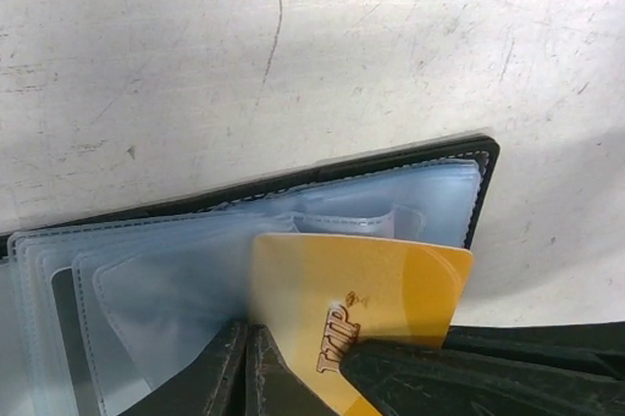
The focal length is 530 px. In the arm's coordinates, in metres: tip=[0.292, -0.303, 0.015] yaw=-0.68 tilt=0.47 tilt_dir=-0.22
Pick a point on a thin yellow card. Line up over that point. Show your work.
Thin yellow card: at (348, 289)
Spot straight below the gripper: (236, 314)
Error right in the picture ≈ 0.026 m
Error up in the picture ≈ 0.014 m
Picture right, in the arm's axes = (cos(yaw), sin(yaw)) = (cos(-0.68), sin(-0.68)) = (0.778, -0.629)
Picture up, in the arm's axes = (-sin(yaw), cos(yaw)) = (0.629, 0.778)
Move = error right × picture right + error up × picture up = 0.026 × (0.778, -0.629) + 0.014 × (0.629, 0.778) = (0.029, -0.005) m
Goal = tip + move = (0.292, -0.303) + (0.029, -0.005) = (0.321, -0.308) m
Distance to move = √(0.029² + (-0.005)²) = 0.029 m
Lined up before the move (within 0.02 m)? 0.029 ≥ 0.02, so no
